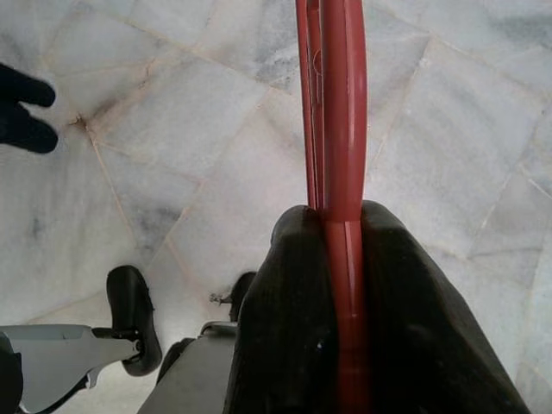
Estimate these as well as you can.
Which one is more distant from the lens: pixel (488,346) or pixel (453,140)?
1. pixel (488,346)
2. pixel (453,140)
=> 2
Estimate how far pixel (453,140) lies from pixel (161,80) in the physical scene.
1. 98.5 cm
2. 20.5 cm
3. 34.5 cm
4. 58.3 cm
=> 4
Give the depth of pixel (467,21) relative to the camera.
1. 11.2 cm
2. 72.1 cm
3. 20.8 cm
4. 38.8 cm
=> 2
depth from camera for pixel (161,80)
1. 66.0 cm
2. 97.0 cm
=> 1
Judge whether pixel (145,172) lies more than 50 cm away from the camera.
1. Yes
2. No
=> 1
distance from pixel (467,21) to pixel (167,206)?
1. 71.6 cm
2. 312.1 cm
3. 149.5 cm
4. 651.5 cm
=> 1
